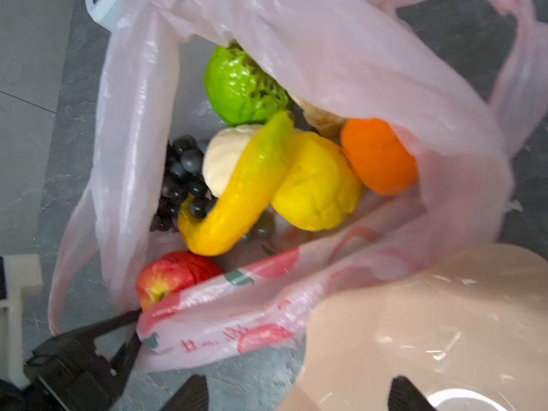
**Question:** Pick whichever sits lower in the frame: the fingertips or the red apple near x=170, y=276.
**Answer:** the fingertips

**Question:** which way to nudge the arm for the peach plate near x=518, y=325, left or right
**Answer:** right

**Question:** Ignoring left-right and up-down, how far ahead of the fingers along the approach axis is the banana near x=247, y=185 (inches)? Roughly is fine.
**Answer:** 4

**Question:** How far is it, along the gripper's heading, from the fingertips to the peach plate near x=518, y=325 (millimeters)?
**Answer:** 44

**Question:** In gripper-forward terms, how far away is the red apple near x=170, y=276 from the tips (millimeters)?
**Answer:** 127

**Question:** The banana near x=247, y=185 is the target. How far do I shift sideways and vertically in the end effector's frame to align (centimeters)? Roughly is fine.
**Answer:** 3 left, 3 up

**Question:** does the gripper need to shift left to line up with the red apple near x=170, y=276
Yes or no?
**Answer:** yes

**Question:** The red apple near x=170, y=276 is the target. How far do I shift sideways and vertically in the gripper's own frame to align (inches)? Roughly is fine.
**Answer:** 4 left, 2 down

